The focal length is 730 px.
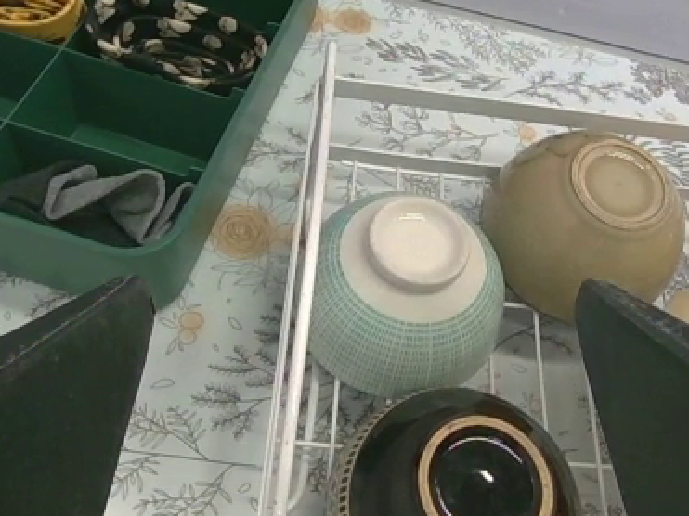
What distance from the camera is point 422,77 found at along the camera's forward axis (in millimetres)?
535

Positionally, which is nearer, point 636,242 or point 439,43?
point 636,242

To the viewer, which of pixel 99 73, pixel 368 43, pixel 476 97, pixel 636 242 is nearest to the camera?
pixel 636 242

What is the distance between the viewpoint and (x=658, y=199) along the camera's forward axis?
361 millimetres

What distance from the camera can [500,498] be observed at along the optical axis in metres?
0.278

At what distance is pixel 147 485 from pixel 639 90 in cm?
45.2

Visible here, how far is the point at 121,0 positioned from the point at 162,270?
183 mm

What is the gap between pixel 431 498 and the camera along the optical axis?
0.275 m

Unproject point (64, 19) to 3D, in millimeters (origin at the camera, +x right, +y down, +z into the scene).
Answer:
(-163, -139, 420)

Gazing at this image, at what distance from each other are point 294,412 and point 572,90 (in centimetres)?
40.2

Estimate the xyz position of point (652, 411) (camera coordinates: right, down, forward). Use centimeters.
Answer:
(4.8, 2.4, 11.2)

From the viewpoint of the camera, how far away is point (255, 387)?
40.0 centimetres

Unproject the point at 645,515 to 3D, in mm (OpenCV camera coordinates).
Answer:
(48, 41, 116)

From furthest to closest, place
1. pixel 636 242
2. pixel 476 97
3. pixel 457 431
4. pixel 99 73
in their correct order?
pixel 99 73 → pixel 476 97 → pixel 636 242 → pixel 457 431

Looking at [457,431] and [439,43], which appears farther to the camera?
[439,43]

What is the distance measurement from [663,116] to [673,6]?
99mm

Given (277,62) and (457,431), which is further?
(277,62)

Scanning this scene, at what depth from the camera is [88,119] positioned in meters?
0.458

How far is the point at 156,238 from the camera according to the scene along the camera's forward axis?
14.34 inches

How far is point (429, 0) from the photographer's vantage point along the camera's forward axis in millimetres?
600

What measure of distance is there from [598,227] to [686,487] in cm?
26.4

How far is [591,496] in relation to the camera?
39.1cm

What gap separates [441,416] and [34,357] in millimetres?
217
